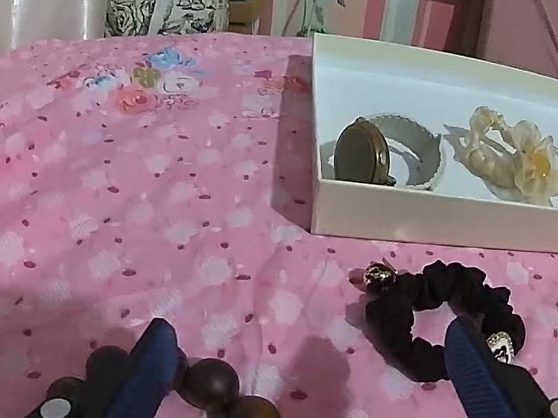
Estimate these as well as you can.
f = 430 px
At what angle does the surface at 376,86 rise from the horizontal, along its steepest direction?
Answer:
3°.
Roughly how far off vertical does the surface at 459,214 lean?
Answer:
1°.
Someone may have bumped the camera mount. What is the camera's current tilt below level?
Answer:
40°.
